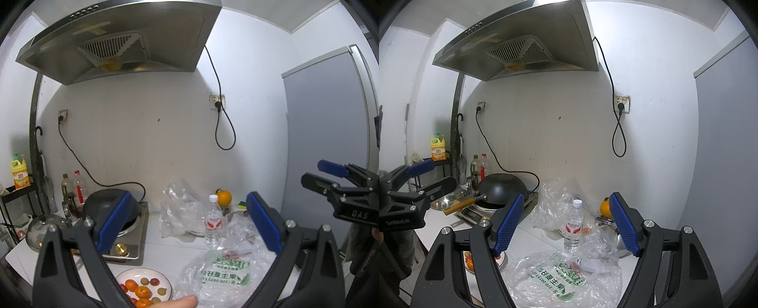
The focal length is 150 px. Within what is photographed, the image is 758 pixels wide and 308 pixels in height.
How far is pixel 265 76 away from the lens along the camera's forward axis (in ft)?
2.688

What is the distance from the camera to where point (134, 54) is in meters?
0.566

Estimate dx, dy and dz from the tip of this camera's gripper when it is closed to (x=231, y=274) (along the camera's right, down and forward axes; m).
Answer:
(0.142, 0.361, 0.205)

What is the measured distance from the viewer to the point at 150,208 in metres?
0.800

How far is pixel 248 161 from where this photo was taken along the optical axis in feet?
2.788

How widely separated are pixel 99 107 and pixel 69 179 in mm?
503

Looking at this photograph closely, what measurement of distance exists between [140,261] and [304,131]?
2.975ft

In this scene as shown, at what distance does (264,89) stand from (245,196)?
2.402ft

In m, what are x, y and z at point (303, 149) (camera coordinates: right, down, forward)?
(0.574, -0.019, 0.553)

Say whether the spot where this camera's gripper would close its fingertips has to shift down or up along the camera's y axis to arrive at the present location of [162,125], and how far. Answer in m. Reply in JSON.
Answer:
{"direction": "up", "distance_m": 0.185}

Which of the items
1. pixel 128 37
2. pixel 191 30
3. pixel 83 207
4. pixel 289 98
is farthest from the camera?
pixel 289 98

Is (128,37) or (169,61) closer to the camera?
(128,37)

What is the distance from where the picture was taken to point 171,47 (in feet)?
1.740

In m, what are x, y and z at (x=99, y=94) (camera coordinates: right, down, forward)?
(-0.527, -0.352, 0.703)

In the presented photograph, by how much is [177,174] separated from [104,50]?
2.493 feet

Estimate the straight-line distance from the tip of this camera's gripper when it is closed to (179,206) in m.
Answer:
0.413

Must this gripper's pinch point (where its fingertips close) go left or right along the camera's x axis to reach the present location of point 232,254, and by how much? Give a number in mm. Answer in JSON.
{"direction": "right", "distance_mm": 158}

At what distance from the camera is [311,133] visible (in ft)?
1.603

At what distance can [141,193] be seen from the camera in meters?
0.784

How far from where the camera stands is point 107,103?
28.17 inches

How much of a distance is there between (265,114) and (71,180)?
4.429ft

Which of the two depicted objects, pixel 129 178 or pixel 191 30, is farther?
pixel 129 178

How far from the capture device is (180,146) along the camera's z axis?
0.790 m

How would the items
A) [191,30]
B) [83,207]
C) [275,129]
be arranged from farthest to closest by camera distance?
[275,129]
[83,207]
[191,30]

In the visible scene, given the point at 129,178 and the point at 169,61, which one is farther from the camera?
the point at 129,178

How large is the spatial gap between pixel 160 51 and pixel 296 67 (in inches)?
27.51

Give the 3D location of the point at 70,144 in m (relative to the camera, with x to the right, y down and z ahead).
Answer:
(-0.745, -0.057, 0.698)
